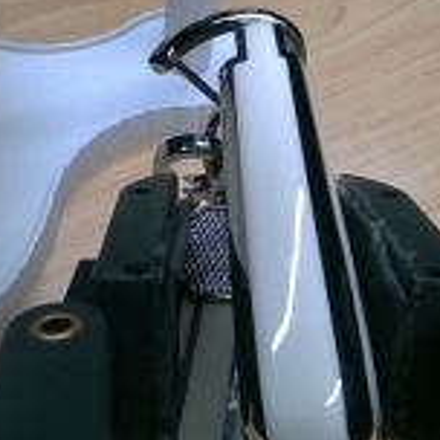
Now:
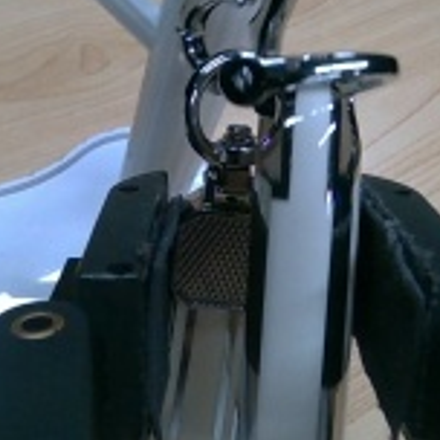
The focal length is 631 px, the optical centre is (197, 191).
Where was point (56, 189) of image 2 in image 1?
[118, 46]
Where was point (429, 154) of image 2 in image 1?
[414, 34]
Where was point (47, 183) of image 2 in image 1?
[112, 43]
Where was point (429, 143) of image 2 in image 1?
[414, 26]
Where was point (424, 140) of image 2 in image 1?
[409, 25]
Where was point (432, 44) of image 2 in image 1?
out of view
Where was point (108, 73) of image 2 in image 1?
out of view
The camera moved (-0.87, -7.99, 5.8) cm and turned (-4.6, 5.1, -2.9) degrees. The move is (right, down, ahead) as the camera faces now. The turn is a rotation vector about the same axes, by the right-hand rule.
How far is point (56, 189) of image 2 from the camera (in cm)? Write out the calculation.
In image 1: (118, 46)
Lens distortion: small
Corrected for the turn = (118, 46) rotated by (4.6, -5.1, 2.9) degrees = (67, -17)
Disparity in y = -17 − 189 = -206 px
Pixels from centre = -17 − 191 = -208 px
Depth = (focal length × move down − pixels from centre × move ahead) / disparity = (631 × (-7.99) − (-208) × 5.8) / (-206) = (-5041.69 − (-1206.4)) / (-206) = -3835.29 / (-206) = 18.6 cm
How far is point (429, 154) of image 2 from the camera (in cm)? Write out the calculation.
In image 1: (414, 34)
Lens distortion: small
Corrected for the turn = (414, 34) rotated by (4.6, -5.1, 2.9) degrees = (366, -6)
Disparity in y = -6 − 154 = -160 px
Pixels from centre = -6 − 191 = -197 px
Depth = (focal length × move down − pixels from centre × move ahead) / disparity = (631 × (-7.99) − (-197) × 5.8) / (-160) = (-5041.69 − (-1142.6)) / (-160) = -3899.09 / (-160) = 24.4 cm
